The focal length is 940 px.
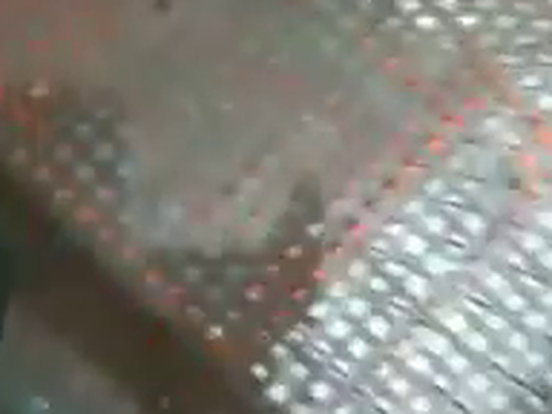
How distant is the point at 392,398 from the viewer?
1.218ft

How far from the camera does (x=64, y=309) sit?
0.315 m

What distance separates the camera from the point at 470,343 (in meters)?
0.373

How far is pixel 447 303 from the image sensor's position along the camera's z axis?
375 millimetres

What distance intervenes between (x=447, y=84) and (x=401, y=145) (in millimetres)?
31

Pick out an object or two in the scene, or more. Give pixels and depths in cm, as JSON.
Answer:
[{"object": "basket floor", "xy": [498, 173], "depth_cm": 37.9}]

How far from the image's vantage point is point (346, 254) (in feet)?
1.227

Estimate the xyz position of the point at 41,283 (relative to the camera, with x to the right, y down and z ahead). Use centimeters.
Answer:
(-7.8, 2.6, 31.9)

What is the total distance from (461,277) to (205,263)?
0.101 metres

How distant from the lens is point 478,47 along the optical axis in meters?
0.381

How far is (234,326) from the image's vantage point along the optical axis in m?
0.368

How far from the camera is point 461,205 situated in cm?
37.7

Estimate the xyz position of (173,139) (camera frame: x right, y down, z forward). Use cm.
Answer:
(-3.9, -2.5, 36.9)

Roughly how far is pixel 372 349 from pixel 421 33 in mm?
127

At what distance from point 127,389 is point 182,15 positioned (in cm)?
15.2
